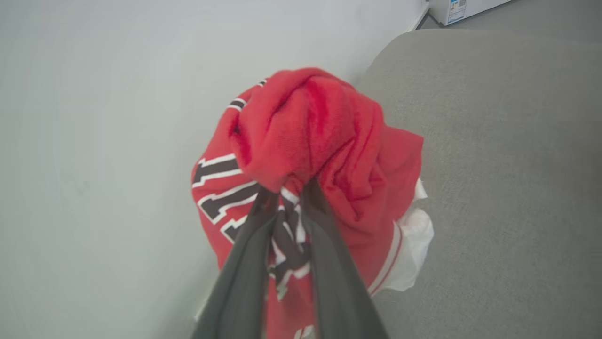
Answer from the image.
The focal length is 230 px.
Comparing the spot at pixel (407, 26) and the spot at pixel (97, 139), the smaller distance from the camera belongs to the spot at pixel (97, 139).
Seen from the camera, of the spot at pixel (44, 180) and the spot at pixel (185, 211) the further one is the spot at pixel (185, 211).
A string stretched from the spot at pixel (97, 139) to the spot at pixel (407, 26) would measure 88.5 cm.
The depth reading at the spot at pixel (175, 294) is 55.9 cm.
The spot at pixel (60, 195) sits 32.1 cm from the camera.
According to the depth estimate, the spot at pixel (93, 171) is 33.8 cm from the camera.
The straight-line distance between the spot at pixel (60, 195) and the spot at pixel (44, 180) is 3.1 cm.
